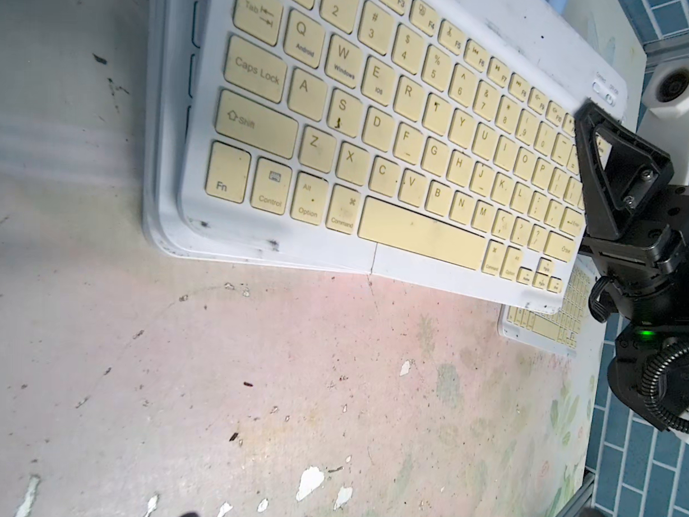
When you look at this picture and think about how far things are from the camera, which would you say is nearer, the point at (499, 183) or the point at (549, 384)? the point at (499, 183)
From where this photo was taken, how far away is the point at (581, 95)? 218 mm
Determine whether the point at (69, 356) is positioned farther from the camera than the point at (248, 335). no
Estimate depth: the point at (35, 382). 148 mm
